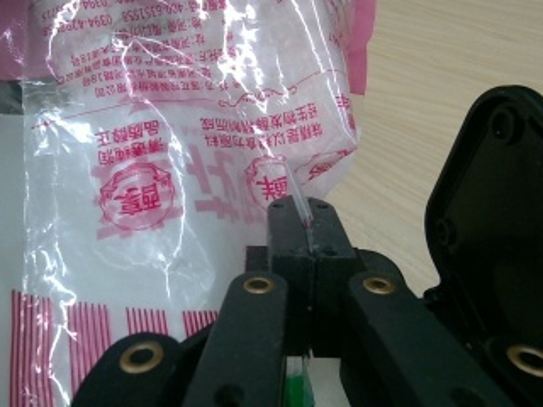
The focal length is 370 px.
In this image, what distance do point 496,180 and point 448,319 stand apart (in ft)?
0.147

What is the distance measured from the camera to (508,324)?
0.093m

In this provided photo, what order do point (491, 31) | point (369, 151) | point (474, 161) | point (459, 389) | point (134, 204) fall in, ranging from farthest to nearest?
point (491, 31) > point (369, 151) > point (134, 204) > point (474, 161) > point (459, 389)

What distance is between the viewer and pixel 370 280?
74mm

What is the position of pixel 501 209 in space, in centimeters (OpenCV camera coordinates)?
(6.3, 0.2, 10.2)

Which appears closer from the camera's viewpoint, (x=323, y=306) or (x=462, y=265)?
(x=323, y=306)

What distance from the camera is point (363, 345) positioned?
2.53 inches

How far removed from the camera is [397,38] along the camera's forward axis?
1.309 ft

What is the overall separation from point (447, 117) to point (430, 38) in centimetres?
12.7

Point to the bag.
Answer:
[162, 170]

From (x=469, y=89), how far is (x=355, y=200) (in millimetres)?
158

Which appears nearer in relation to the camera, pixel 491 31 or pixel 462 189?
pixel 462 189

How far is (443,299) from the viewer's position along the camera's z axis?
119mm

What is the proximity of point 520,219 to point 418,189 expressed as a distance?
184 millimetres

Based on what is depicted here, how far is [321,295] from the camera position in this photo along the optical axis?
8.0 centimetres

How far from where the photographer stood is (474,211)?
0.379ft

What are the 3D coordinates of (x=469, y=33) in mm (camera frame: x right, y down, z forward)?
(202, -175, 378)

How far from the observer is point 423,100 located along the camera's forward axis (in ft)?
1.082
